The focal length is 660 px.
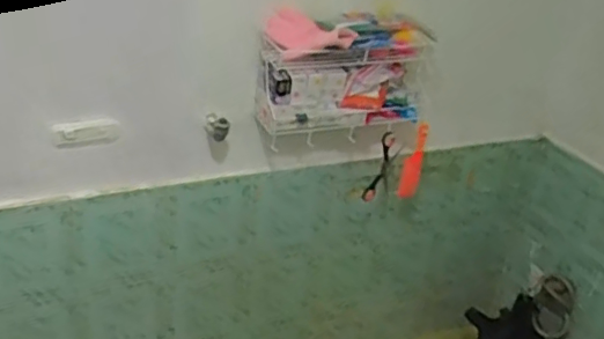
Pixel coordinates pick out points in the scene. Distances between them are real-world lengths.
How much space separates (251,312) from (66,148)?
728 mm

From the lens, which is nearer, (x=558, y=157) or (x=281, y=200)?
(x=281, y=200)

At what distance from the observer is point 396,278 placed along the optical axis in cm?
207.1

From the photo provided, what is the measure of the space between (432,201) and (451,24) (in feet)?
1.705

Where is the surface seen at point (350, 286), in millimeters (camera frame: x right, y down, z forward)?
(145, 354, 1995)

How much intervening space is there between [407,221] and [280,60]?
0.777 meters

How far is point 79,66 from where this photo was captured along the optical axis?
131.9cm

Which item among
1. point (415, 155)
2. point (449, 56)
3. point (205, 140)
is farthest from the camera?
point (449, 56)

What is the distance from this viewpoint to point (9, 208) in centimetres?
136.1

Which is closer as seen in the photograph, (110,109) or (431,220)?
(110,109)

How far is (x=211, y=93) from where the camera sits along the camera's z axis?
145.6cm

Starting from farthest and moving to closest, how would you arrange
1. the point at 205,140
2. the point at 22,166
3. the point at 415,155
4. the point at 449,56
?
the point at 449,56 → the point at 415,155 → the point at 205,140 → the point at 22,166

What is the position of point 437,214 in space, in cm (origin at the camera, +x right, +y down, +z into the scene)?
(41.5, 13.8, 201.3)

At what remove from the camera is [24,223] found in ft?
4.567

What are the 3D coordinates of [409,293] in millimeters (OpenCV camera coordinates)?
(349, 403, 2147)

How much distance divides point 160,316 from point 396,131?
0.768 m

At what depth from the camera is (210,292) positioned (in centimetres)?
173.6

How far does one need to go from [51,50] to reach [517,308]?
5.071 ft

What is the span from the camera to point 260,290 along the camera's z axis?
71.45 inches

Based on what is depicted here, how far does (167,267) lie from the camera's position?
5.349ft

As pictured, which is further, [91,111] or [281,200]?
[281,200]

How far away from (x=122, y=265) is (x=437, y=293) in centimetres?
112.3

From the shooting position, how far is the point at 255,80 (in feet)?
4.871
